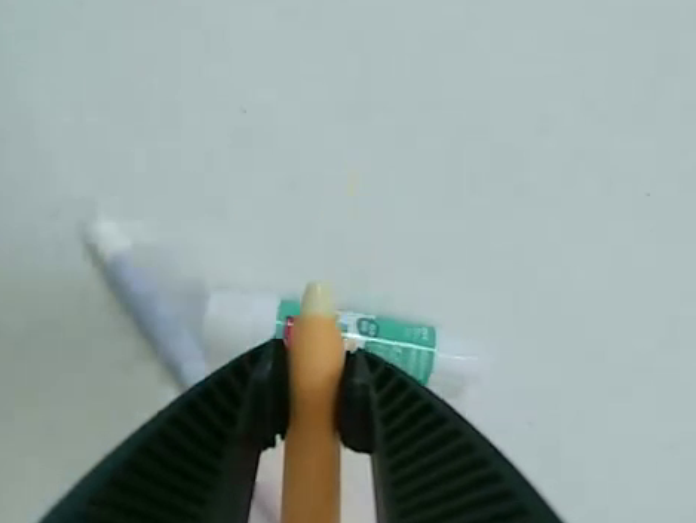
1. The spot at pixel (x=635, y=339) and the tan pencil seen at (x=310, y=504): which one is nearer to the camera?
The tan pencil seen at (x=310, y=504).
2. At what distance from the camera does the spot at pixel (x=600, y=115) appear in m? No need to be exact.
About 0.24 metres.
3. What's the depth to the grey pen seen at (x=146, y=305) in m? No need to be exact.
About 0.23 metres.
4. How distant is the tan pencil seen at (x=310, y=504) from the white tube seen at (x=362, y=335) in m? No need to be exact.
About 0.09 metres.
5. Checking: how far is the white tube seen at (x=362, y=335) from my camera right now in m? No need to be exact.
About 0.22 metres.
6. distance from camera to the spot at pixel (x=591, y=369) in m? No need to be exact.
About 0.24 metres.
7. What is the depth value of the spot at pixel (x=598, y=34) in m? No need to be exact.
About 0.24 metres.
